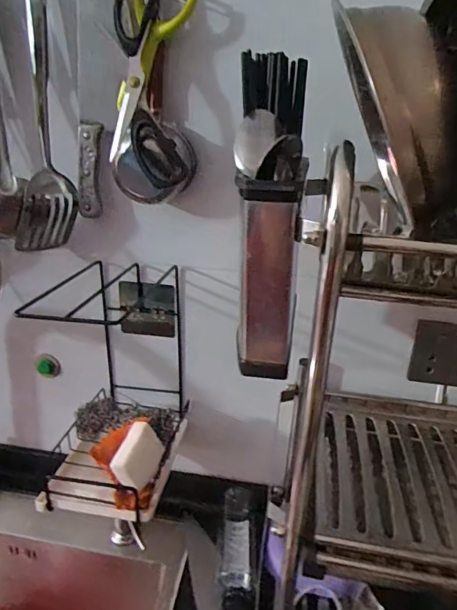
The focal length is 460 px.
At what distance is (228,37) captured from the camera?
49.7 centimetres

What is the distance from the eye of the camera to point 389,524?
0.450 m

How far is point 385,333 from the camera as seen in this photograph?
23.28 inches

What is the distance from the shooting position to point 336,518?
1.484ft

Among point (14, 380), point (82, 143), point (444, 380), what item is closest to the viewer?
point (82, 143)

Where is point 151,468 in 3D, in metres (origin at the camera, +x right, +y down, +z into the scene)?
(-0.088, 0.186, 0.531)

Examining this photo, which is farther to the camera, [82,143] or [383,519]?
[82,143]

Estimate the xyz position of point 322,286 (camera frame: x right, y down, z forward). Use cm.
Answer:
(6.4, -1.3, 31.5)

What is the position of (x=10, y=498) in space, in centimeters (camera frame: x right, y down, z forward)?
(-35.8, 31.7, 75.7)

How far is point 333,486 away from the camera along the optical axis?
0.477 m

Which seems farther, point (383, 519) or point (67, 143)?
point (67, 143)

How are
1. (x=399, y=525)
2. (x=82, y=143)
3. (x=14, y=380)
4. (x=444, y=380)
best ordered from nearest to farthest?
1. (x=399, y=525)
2. (x=82, y=143)
3. (x=444, y=380)
4. (x=14, y=380)

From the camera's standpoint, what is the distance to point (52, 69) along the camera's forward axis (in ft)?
1.733

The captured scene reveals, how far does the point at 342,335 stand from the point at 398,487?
0.608 feet

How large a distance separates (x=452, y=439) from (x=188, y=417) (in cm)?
34.9

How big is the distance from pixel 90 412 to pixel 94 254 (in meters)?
0.211

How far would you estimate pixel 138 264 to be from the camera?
61.3cm

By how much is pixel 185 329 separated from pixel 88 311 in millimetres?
134

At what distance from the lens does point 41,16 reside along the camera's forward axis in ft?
1.651

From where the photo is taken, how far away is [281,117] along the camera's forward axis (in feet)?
1.229

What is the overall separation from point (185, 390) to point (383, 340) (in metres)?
0.284

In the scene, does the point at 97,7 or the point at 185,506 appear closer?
the point at 97,7

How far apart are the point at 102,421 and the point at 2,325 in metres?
0.226
